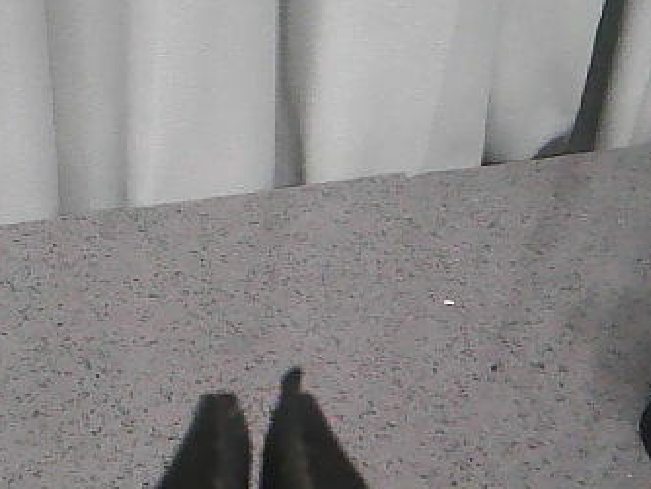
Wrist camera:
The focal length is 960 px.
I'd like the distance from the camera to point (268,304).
Its depth is about 0.488 metres.
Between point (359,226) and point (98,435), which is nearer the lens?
point (98,435)
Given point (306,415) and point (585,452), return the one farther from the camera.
Point (585,452) sits farther back.
